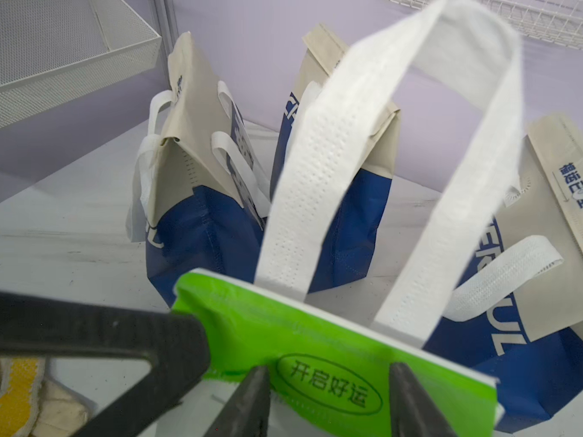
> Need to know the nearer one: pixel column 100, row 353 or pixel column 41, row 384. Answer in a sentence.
Of pixel column 41, row 384 and pixel column 100, row 353, the one nearer the lens is pixel column 100, row 353.
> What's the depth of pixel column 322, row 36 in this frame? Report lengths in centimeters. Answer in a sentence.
Pixel column 322, row 36 lies at roughly 34 cm from the camera.
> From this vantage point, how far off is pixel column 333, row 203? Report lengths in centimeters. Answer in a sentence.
Pixel column 333, row 203 is at a depth of 10 cm.
